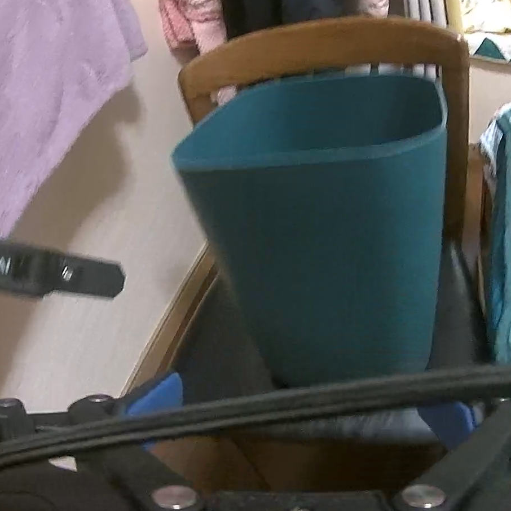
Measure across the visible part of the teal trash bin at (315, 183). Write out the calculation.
True span: about 19.1 cm
Opposite edges: (208, 240), (442, 216)
Span in the image = sqrt((442 - 208)^2 + (240 - 216)^2) = 235 px
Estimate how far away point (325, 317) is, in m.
0.368
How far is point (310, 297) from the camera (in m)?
0.353
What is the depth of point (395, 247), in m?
0.303
